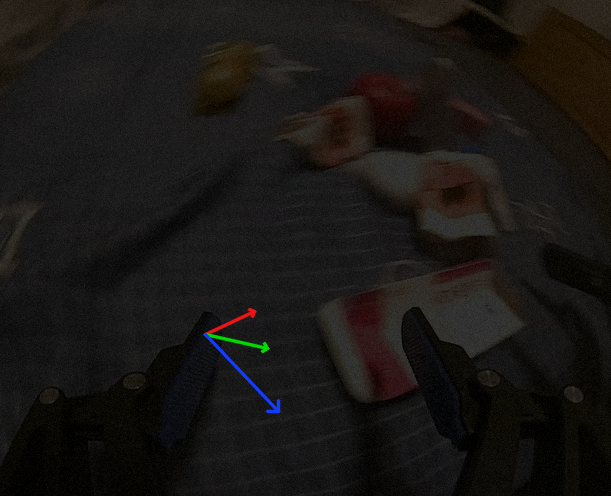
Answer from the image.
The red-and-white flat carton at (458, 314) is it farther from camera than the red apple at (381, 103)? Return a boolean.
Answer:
False
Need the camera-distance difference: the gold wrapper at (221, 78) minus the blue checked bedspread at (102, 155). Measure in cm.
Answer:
~3.9 cm.
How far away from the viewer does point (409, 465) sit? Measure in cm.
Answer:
~13.3 cm.
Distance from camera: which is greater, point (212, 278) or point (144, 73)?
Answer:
Point (144, 73).
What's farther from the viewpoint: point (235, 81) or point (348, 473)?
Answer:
Point (235, 81).
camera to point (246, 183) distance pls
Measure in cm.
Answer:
~21.1 cm.
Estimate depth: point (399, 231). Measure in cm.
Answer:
~22.5 cm.
